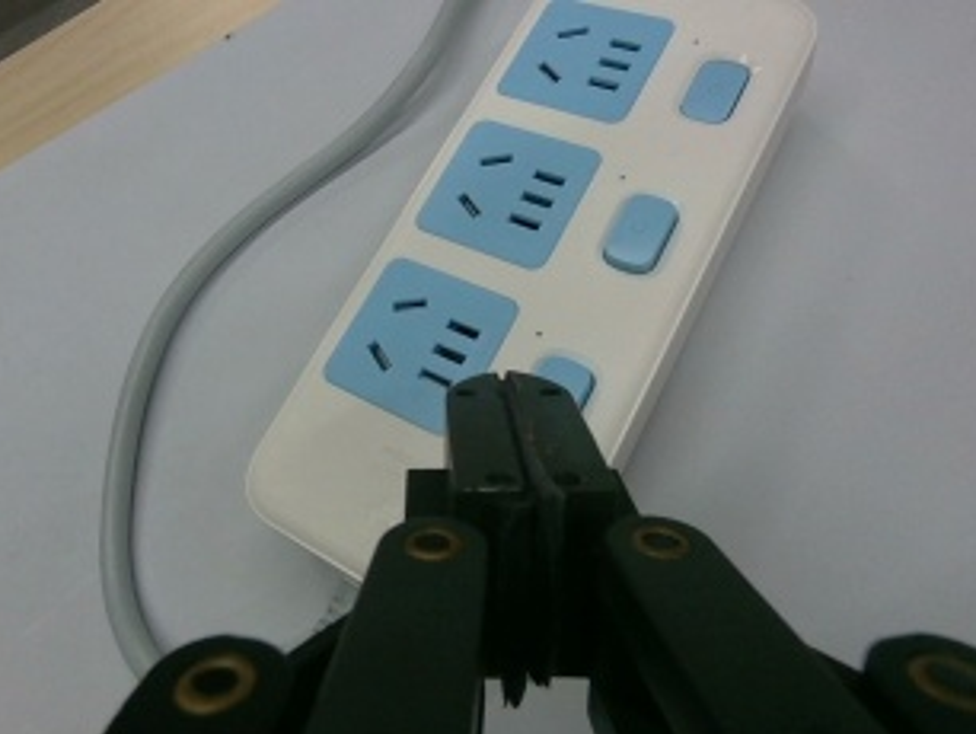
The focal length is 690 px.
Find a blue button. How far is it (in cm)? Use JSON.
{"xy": [645, 221], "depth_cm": 14.9}
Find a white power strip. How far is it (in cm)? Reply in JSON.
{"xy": [547, 260], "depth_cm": 15.3}
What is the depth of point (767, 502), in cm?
15.2
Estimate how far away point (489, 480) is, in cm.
8.4
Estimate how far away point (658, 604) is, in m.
0.063
